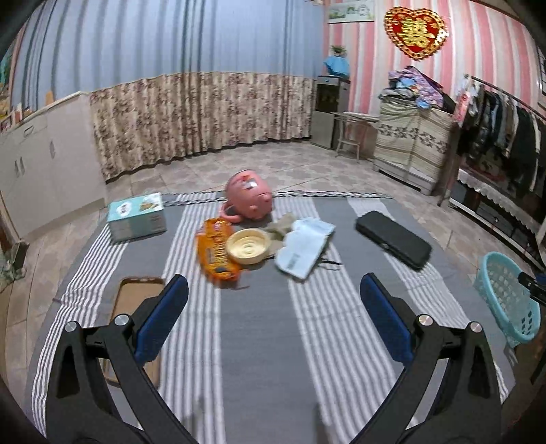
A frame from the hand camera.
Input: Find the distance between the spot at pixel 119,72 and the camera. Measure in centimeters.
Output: About 122.3 centimeters.
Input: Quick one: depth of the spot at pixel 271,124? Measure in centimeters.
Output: About 261.2 centimeters.
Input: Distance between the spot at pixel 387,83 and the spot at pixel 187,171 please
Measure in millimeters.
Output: About 2546 millimeters.
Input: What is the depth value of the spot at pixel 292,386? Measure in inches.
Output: About 6.0 inches.
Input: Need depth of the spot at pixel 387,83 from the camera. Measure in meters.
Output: About 1.933 meters.
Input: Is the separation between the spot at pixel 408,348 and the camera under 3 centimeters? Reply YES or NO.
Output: NO.
